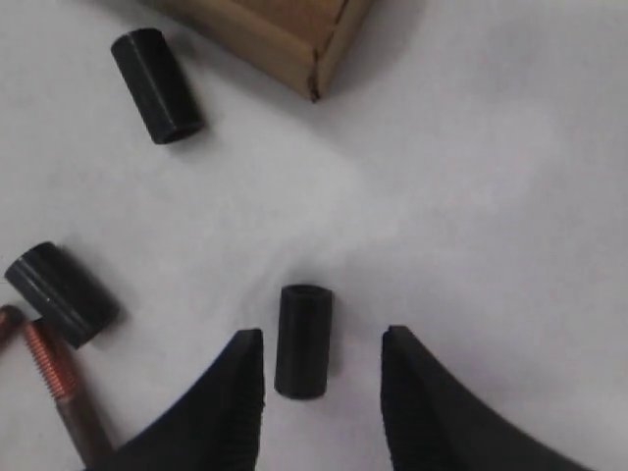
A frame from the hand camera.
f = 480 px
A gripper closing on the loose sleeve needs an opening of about 1.8 cm.
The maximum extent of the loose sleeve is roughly 3.8 cm.
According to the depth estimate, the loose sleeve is 16.2 cm from the camera.
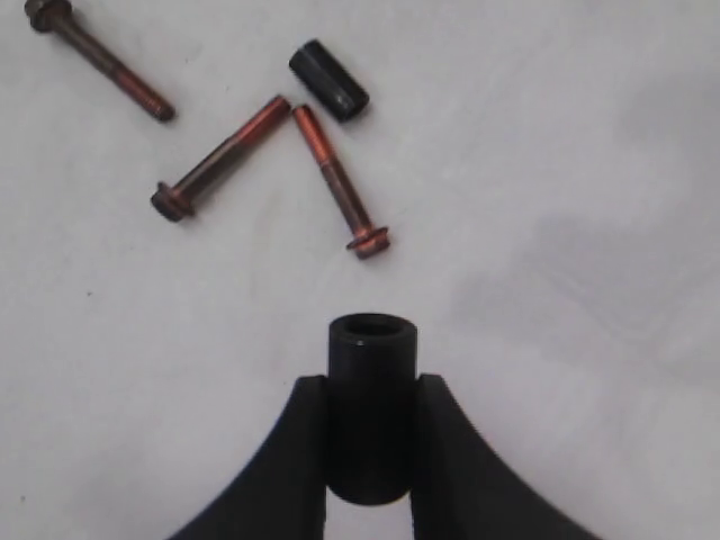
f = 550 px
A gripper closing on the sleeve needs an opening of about 1.7 cm.
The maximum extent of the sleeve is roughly 3.9 cm.
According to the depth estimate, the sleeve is 10.4 cm from the camera.
